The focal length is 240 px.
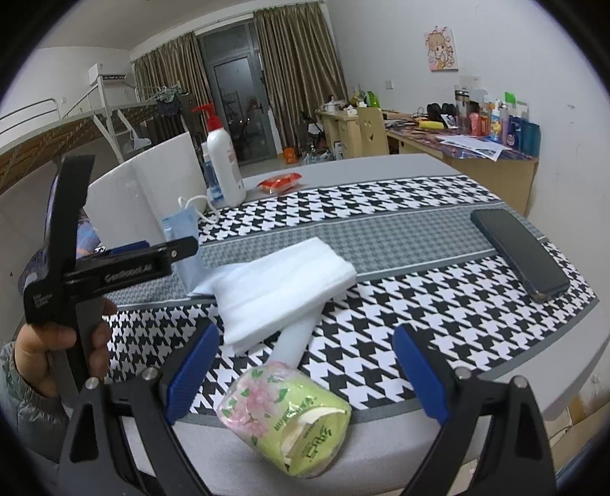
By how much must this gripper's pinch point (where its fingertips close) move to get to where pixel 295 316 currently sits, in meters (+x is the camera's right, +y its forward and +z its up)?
(-0.009, 0.044, -0.006)

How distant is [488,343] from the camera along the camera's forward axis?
13.2cm

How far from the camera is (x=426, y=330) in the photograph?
158 millimetres

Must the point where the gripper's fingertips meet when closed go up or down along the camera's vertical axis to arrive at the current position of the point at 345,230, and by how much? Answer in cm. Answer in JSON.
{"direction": "up", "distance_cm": 7.3}

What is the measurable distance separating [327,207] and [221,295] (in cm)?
20.6

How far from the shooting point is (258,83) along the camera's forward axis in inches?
114.50

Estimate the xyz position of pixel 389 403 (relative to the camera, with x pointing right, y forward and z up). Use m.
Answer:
(0.054, 0.123, -0.092)

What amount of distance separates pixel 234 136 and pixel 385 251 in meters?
4.034

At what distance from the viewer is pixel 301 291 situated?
0.180 meters

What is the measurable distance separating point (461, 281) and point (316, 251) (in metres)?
0.143

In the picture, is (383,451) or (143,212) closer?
(383,451)

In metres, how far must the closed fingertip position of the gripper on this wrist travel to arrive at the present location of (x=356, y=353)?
0.056

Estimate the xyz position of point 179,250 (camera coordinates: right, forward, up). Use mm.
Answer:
(-108, 181, 8)

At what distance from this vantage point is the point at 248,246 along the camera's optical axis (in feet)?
0.963

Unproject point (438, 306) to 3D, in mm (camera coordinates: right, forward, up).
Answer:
(112, 172, -40)

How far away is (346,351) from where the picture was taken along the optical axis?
0.528ft

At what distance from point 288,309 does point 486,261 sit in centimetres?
21.2

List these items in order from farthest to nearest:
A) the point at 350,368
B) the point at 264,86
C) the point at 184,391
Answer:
the point at 264,86
the point at 350,368
the point at 184,391

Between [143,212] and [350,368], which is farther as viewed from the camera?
[143,212]

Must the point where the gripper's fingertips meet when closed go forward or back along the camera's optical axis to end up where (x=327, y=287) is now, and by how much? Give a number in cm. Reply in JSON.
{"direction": "forward", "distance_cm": 4.7}

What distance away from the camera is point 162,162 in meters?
0.282

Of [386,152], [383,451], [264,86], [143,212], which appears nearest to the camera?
[383,451]

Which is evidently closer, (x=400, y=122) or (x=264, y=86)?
(x=400, y=122)

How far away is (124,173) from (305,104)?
3.675 meters

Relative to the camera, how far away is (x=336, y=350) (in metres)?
0.163

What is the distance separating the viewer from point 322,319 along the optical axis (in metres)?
0.187

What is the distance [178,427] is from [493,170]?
0.941m
